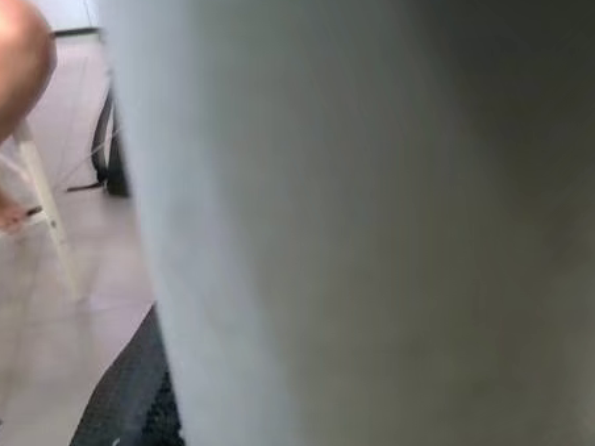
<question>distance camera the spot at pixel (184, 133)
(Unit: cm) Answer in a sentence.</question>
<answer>The camera is separated from the spot at pixel (184, 133) by 6.1 cm.</answer>
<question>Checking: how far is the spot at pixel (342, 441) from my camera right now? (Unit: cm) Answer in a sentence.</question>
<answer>The spot at pixel (342, 441) appears at a camera distance of 6.4 cm.</answer>
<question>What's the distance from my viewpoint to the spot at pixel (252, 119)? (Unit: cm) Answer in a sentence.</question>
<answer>From the viewpoint of this photo, the spot at pixel (252, 119) is 6.0 cm away.</answer>
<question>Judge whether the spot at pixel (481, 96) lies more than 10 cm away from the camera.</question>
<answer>No</answer>
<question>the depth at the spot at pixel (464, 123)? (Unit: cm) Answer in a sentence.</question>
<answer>Along the camera's viewing axis, the spot at pixel (464, 123) is 6.2 cm out.</answer>
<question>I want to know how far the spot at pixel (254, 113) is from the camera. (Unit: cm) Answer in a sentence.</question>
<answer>Seen from the camera, the spot at pixel (254, 113) lies at a depth of 6.0 cm.</answer>
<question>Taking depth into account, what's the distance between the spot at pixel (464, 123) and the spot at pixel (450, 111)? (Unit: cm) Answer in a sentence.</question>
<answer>Taking depth into account, the spot at pixel (464, 123) and the spot at pixel (450, 111) are 0.2 cm apart.</answer>
